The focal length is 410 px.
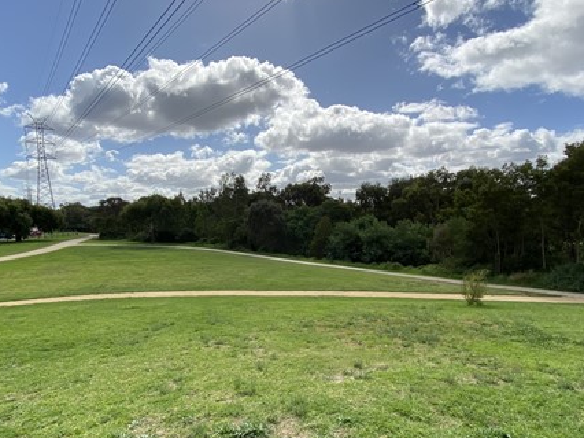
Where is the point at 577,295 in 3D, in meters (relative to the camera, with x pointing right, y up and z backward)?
(11.71, -3.18, -16.21)

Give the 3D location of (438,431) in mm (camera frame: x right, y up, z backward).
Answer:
(1286, -1877, -3396)

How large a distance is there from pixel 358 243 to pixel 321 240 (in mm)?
4618

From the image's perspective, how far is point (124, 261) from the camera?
2879cm

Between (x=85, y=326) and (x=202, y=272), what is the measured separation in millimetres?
12908

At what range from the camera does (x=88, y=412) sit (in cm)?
406

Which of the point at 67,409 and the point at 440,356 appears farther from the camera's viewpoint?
the point at 440,356

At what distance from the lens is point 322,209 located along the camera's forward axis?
45.7 metres

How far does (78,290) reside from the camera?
15.1m

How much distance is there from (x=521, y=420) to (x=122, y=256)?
34940 mm

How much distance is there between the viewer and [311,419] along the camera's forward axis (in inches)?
147

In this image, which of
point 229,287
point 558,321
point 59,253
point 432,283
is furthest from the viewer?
point 59,253

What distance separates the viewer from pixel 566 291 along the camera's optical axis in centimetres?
1767

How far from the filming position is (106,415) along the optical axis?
13.0 feet

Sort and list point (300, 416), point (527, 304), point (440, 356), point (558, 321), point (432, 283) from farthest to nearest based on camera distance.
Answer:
point (432, 283)
point (527, 304)
point (558, 321)
point (440, 356)
point (300, 416)

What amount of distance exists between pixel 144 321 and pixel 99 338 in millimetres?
1458

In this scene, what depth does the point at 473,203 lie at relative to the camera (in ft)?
78.8

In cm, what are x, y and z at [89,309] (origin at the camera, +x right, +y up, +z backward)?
(-542, -246, -1084)

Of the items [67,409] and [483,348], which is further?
[483,348]

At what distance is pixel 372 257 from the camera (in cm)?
3377

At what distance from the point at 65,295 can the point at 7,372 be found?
9.37 meters

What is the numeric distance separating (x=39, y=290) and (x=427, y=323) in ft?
46.2

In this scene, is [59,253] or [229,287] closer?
[229,287]
